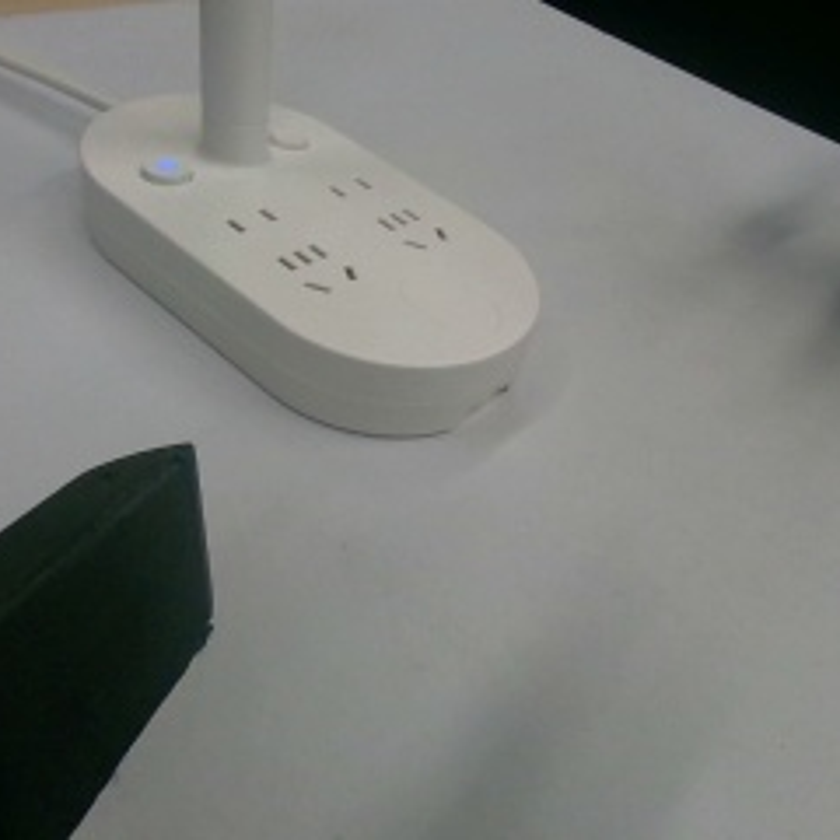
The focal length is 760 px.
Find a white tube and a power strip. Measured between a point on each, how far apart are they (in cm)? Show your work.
White tube: pixel (229, 113), depth ≈ 25.2 cm
Power strip: pixel (358, 292), depth ≈ 23.3 cm
Difference across the image ≈ 7.9 cm
Depth difference = 25.2 − 23.3 = 1.9 cm
Total distance = √(difference across the image² + depth difference²) = √(7.9² + 1.9²) = 8.1 cm
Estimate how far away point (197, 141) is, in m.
0.271
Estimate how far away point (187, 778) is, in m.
0.154
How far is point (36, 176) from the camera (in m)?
0.285
